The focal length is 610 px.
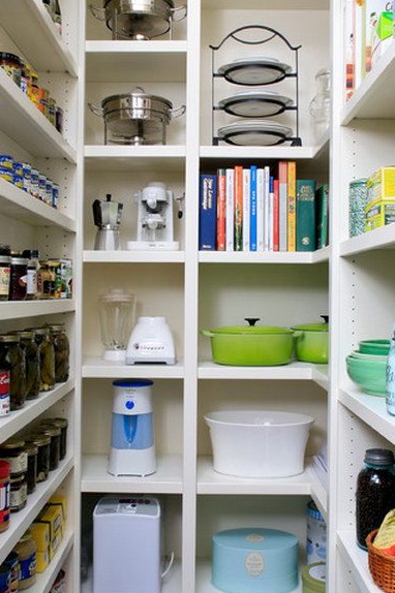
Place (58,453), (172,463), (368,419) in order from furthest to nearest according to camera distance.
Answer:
(172,463) > (58,453) > (368,419)

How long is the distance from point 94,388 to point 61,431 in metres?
0.47

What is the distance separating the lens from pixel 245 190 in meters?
2.14

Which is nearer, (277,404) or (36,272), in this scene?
(36,272)

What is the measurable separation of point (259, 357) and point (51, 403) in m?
0.74

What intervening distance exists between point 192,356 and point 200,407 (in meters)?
0.42

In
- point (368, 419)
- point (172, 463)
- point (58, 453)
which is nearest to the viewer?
point (368, 419)

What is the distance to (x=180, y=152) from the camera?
82.2 inches

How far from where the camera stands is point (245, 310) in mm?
2439

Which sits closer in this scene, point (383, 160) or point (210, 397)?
point (383, 160)

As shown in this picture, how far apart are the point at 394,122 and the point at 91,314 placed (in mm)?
1356

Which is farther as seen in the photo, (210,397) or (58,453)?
(210,397)

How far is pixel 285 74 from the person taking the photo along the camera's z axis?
2121 mm

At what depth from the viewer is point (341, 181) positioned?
165cm

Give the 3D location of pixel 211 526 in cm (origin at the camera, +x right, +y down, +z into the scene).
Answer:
(6, 91, 242)

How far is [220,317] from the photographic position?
2.44 m

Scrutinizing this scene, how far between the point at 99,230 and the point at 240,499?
3.89 ft

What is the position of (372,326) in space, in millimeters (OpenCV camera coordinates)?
(474, 83, 1648)

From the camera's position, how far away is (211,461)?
7.71 feet

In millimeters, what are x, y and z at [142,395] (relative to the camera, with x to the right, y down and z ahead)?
(-195, 348, 2147)

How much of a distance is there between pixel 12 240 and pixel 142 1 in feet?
3.07

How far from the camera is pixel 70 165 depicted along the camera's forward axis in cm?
209

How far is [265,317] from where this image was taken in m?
2.44
